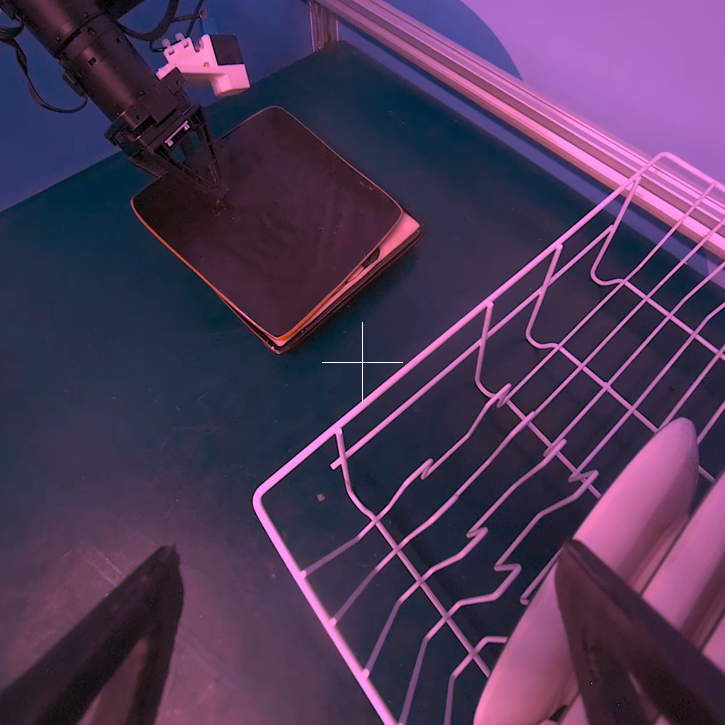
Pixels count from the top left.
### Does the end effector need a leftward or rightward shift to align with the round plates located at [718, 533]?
Right.

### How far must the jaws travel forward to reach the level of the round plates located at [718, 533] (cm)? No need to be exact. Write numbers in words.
Five centimetres.

